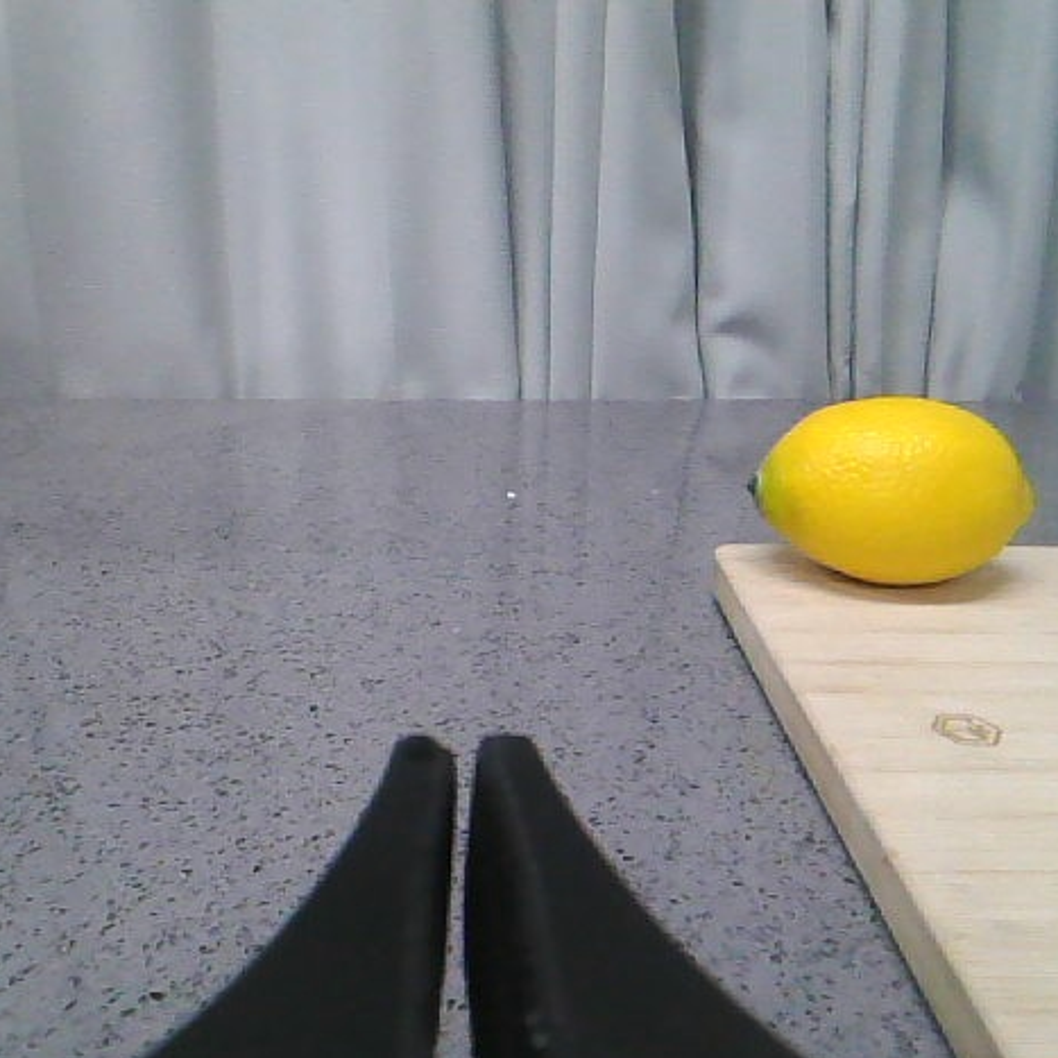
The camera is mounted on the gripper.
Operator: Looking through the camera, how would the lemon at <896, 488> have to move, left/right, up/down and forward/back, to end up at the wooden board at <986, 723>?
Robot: 0.1 cm right, 6.4 cm down and 6.0 cm back
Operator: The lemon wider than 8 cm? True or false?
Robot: false
